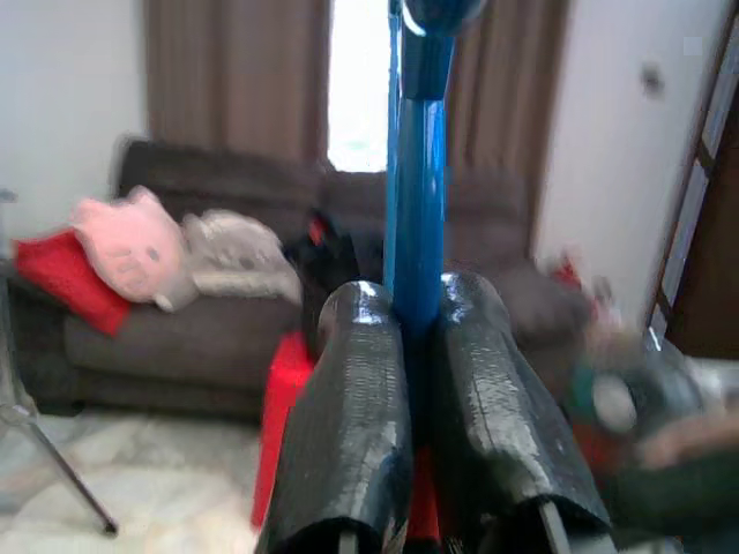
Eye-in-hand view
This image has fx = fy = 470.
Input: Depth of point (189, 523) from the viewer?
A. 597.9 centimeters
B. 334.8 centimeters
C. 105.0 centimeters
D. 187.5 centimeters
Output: C. 105.0 centimeters
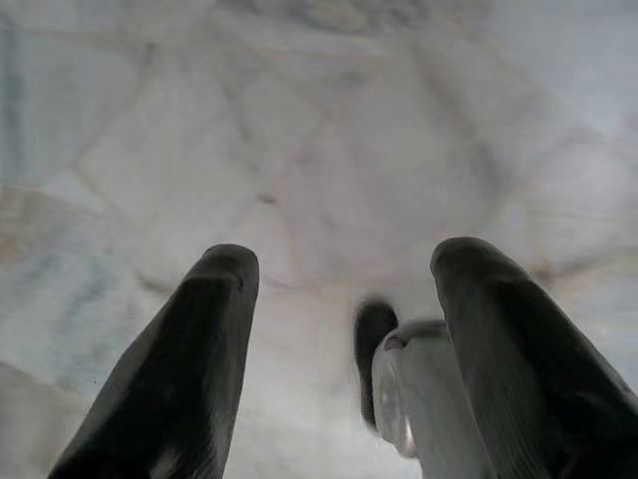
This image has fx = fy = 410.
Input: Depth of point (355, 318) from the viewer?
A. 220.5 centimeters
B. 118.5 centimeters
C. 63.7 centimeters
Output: C. 63.7 centimeters
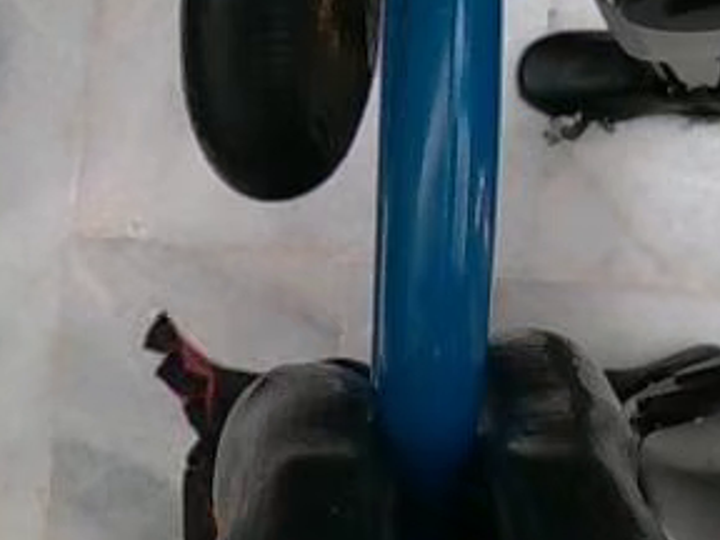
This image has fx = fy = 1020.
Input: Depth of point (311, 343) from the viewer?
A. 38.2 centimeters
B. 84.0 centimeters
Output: B. 84.0 centimeters
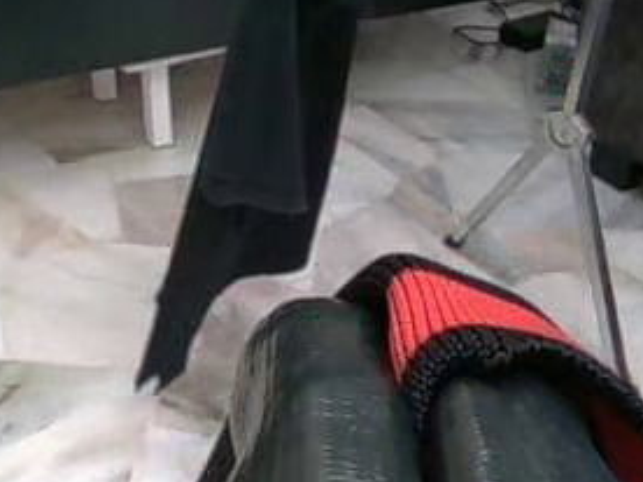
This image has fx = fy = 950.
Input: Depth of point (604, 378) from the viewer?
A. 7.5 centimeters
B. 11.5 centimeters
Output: A. 7.5 centimeters
